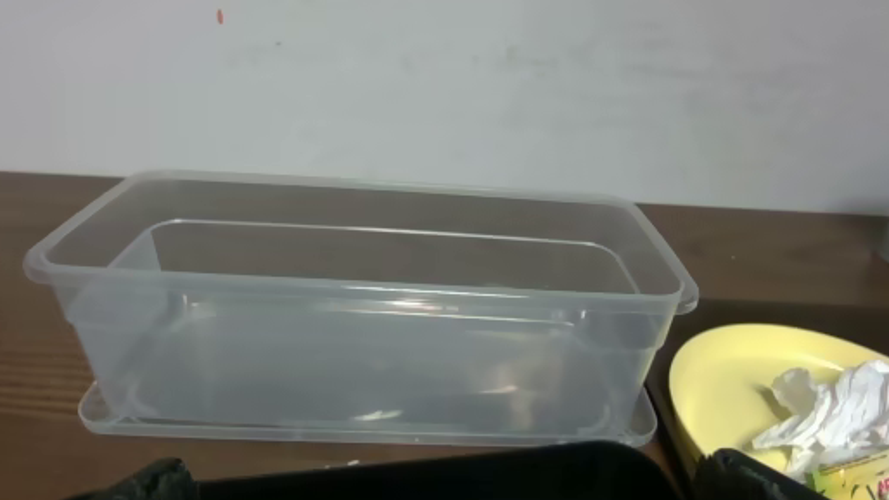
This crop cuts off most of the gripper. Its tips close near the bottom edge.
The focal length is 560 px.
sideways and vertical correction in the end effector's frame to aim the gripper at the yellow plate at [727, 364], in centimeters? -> Move the gripper 18.9 centimeters right and 13.8 centimeters down.
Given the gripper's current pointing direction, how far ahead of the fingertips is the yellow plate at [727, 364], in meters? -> About 0.239 meters along the axis.
